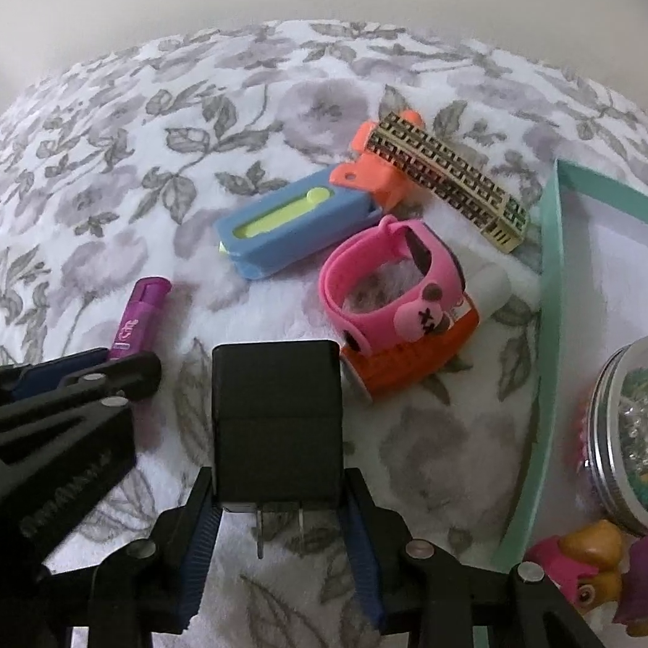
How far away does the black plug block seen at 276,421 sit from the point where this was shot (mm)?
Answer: Its depth is about 110 millimetres.
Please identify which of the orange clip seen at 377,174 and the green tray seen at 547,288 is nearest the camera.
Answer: I'd say the green tray.
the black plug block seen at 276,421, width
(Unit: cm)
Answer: That'd be about 3.8 centimetres.
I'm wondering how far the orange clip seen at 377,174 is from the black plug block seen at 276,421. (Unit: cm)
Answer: Around 11.5 centimetres, point to point.
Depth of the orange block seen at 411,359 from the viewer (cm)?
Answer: Its depth is about 11.9 centimetres.
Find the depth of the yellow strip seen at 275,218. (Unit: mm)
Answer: The depth is 154 millimetres.
